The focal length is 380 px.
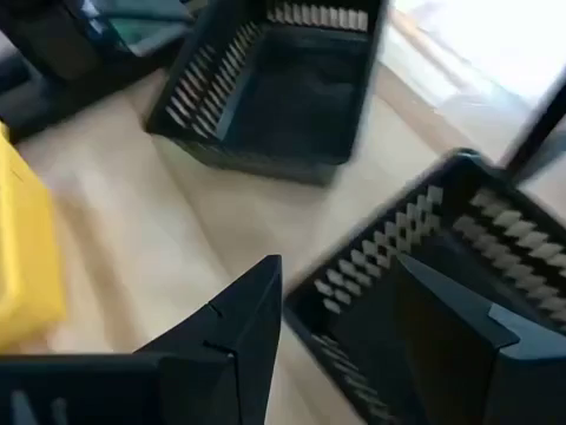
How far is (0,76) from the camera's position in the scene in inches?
11.58

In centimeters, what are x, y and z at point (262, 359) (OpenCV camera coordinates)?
(-0.4, 3.0, 7.8)

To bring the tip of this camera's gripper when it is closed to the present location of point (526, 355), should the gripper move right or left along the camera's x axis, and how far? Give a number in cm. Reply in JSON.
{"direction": "right", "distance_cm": 1.8}

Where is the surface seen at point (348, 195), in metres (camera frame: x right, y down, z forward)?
(0.040, -0.010, 0.231)

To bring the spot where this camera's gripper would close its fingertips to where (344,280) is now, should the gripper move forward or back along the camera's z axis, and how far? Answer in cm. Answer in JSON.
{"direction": "forward", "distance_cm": 7.2}

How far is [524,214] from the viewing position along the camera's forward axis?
0.161 metres

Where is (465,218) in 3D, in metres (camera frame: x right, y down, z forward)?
(0.094, 0.003, 0.192)

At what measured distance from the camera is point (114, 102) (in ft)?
0.962

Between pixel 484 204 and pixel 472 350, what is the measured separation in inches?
5.25

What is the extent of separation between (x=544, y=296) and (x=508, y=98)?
136 mm

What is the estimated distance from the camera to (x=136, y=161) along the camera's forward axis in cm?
26.6

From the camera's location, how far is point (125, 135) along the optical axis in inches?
10.93

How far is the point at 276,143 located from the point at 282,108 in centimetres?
3.0

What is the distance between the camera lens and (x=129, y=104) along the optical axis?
290mm

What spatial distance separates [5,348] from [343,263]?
0.193m

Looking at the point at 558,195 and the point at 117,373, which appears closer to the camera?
the point at 117,373

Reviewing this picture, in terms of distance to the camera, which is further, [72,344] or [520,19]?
[520,19]

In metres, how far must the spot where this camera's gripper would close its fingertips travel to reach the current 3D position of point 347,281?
0.078

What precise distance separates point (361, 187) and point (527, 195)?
0.093 meters

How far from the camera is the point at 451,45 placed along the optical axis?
0.271 meters

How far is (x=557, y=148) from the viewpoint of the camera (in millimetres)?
222

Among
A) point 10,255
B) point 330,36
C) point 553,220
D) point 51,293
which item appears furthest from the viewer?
point 330,36

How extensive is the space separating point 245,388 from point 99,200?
225mm

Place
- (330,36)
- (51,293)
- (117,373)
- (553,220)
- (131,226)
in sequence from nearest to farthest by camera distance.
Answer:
(117,373)
(553,220)
(51,293)
(131,226)
(330,36)

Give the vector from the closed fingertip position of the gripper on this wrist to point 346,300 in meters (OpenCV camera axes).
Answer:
(0.014, 0.026, 0.086)

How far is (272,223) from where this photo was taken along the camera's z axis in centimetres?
23.1

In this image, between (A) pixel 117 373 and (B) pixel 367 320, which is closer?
(A) pixel 117 373
